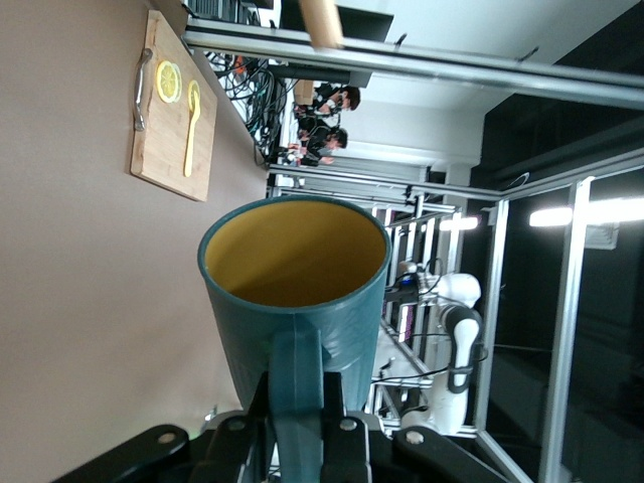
[request] For this photo, is the spot at pixel <41, 158> or the spot at pixel <85, 389> closer to the camera?
[reply] spot at pixel <41, 158>
[request] how much further is the spot at pixel <230, 199> than the spot at pixel <379, 239> from the cam
Measure in cm.
[reply] 101.2
[request] How far off is the spot at pixel <88, 362> from whoever took this picture? Measure in cm.
[reply] 49.8
[request] Tell me how far into the scene the spot at pixel <240, 430> sits, measured from the camera. Measure in cm.
[reply] 11.4
[request] What is the Euclidean distance between the spot at pixel <88, 362> and the spot at pixel <230, 199>? Measure in cm.
[reply] 75.0
[request] Depth reading at the spot at pixel <63, 418>? Measure in cm.
[reply] 45.9
[request] What's the straight distance from the spot at pixel <41, 158> over to the spot at pixel <240, 430>? Measure in cm.
[reply] 39.1
[request] Estimate how far the spot at pixel <379, 239> lies from the spot at pixel <63, 418> in the physical scene. Measure in cm.
[reply] 48.4
